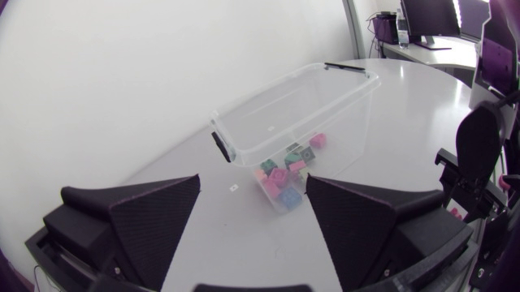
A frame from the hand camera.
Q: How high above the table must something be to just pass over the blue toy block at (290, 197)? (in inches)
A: 2.0 inches
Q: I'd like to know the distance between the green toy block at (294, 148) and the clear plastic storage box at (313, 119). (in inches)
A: 1.8 inches
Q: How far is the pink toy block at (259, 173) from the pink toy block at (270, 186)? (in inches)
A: 1.5 inches
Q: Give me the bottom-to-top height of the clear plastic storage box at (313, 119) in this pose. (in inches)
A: 7.0 inches
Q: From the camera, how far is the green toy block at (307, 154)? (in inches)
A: 10.6 inches
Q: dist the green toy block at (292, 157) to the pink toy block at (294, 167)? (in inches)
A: 0.8 inches
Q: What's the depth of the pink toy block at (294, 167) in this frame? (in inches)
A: 10.4 inches
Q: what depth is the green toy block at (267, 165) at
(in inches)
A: 9.4 inches
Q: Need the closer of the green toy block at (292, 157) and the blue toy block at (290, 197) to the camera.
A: the green toy block
